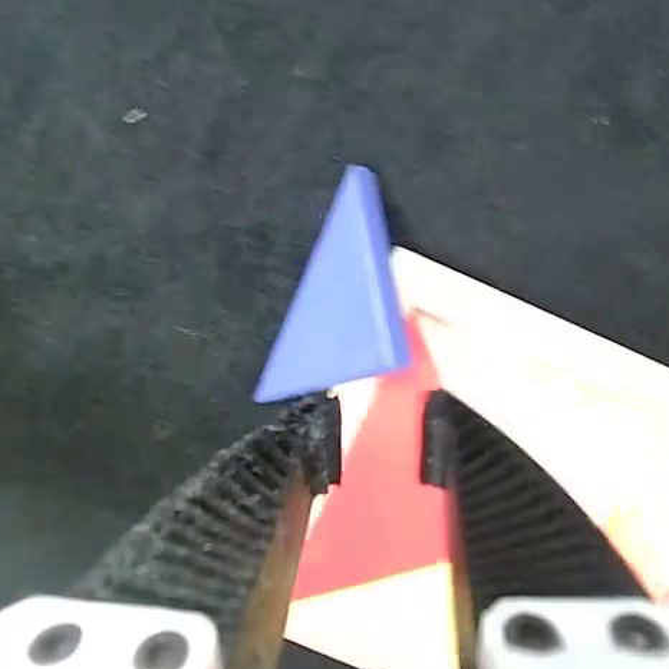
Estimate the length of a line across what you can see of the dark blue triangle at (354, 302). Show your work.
Real size ≈ 2.8 cm
Edge pixels: (300, 280), (403, 322)
Apparent size = √((403 − 300)² + (322 − 280)²) = 111 px
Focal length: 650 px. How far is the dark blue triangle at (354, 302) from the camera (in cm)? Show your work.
Distance from the camera = focal length × real size ÷ apparent size = 650 × 2.8 ÷ 111 = 16.4 cm
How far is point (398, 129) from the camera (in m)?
0.146
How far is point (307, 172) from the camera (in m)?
0.150
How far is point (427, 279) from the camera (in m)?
0.156
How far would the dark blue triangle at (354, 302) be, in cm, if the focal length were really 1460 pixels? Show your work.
Distance from the camera = focal length × real size ÷ apparent size = 1460 × 2.8 ÷ 111 = 36.8 cm
